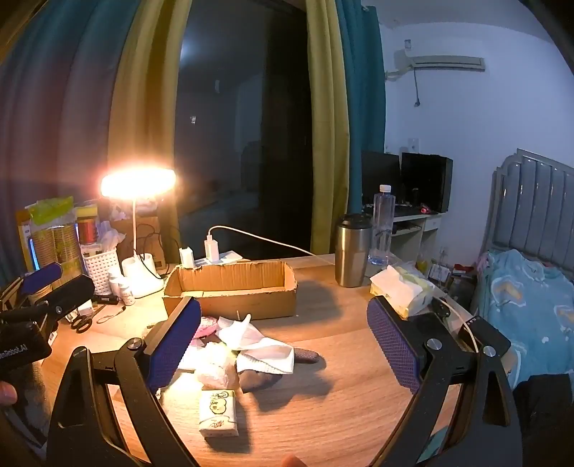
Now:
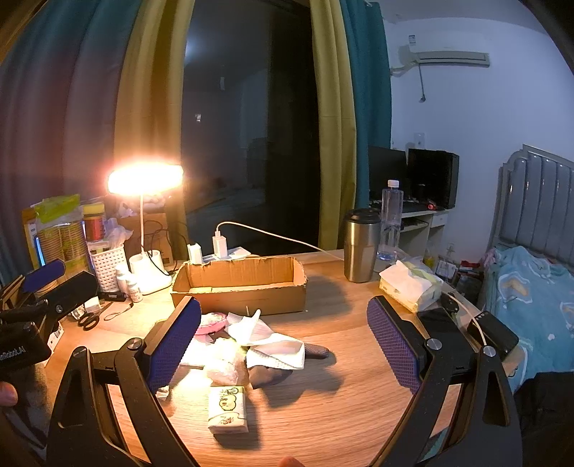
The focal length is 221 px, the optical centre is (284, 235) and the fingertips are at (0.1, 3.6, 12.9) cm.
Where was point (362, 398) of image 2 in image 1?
[352, 403]
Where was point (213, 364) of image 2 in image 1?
[204, 368]
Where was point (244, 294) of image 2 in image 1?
[235, 298]
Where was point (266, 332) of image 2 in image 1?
[257, 337]
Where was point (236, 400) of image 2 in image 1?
[226, 404]
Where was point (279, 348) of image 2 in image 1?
[269, 353]
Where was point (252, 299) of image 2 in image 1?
[242, 304]
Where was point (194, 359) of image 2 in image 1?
[186, 362]
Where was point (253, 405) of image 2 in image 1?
[244, 408]
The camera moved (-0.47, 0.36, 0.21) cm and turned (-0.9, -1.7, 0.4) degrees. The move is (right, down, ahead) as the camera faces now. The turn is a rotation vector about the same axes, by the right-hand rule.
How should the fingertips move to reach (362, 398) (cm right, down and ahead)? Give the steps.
Same point in image 1: (352, 403)
Lens distortion: too large to triangulate
Estimated depth ~ 22.4 cm
Right of the camera ~ 10.7 cm
Down from the camera ~ 22.2 cm
From the fingertips = (right, down, depth) - fingertips = (10.7, 22.2, 22.4) - (0.1, 3.6, 12.9) = (10.6, 18.6, 9.5) cm
Between the fingers? no
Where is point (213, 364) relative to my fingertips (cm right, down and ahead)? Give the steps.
Same point in image 1: (204, 368)
Lens distortion: too large to triangulate
Estimated depth ~ 26.0 cm
Right of the camera ~ -9.9 cm
Down from the camera ~ 18.2 cm
From the fingertips = (right, down, depth) - fingertips = (-9.9, 18.2, 26.0) - (0.1, 3.6, 12.9) = (-10.0, 14.6, 13.1) cm
Between the fingers? no
